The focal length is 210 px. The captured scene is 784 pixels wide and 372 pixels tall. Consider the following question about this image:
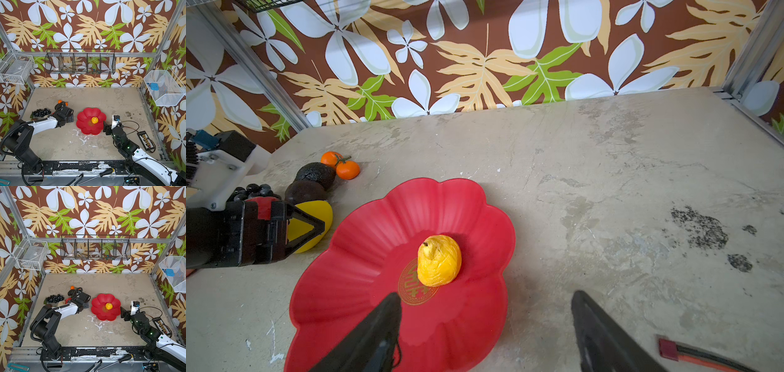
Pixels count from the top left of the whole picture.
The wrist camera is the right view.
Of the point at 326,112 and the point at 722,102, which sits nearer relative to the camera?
the point at 722,102

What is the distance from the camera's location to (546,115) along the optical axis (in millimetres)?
476

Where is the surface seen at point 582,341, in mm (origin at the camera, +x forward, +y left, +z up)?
(79, -37, -55)

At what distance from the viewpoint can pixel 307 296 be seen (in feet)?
0.776

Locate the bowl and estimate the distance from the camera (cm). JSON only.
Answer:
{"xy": [367, 257], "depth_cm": 29.0}

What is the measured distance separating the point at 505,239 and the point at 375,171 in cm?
35.2

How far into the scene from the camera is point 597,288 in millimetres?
227

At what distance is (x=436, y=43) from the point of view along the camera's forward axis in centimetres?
50.1

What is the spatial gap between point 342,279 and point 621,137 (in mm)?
484

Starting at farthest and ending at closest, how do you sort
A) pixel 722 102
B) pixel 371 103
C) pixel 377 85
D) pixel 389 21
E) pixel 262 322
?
1. pixel 371 103
2. pixel 377 85
3. pixel 389 21
4. pixel 722 102
5. pixel 262 322

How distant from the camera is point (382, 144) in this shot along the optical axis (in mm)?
529

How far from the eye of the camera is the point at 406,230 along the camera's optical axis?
31.8 cm

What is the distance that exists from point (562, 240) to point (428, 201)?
0.197 meters

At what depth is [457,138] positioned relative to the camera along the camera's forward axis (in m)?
0.483

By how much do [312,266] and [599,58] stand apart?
623mm

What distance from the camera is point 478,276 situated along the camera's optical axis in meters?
0.249

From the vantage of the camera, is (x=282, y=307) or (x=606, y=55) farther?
(x=606, y=55)

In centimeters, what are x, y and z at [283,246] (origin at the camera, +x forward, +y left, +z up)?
(24.7, 23.8, -6.8)
